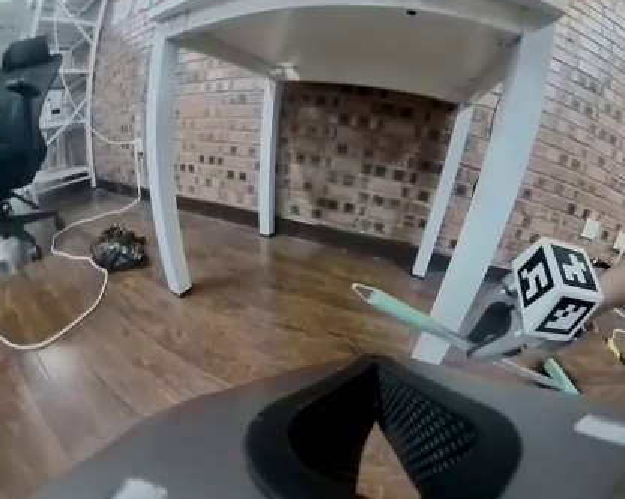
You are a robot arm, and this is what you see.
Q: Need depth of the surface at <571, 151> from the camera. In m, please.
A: About 0.482 m from the camera.
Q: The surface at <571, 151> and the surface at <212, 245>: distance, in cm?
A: About 157.8 cm apart.
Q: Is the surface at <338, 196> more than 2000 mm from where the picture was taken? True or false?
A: False
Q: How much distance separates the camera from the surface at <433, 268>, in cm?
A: The camera is 90.4 cm from the surface at <433, 268>.
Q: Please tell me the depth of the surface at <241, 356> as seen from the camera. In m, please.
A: Roughly 0.517 m from the viewpoint.
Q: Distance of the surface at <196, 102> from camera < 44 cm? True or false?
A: False
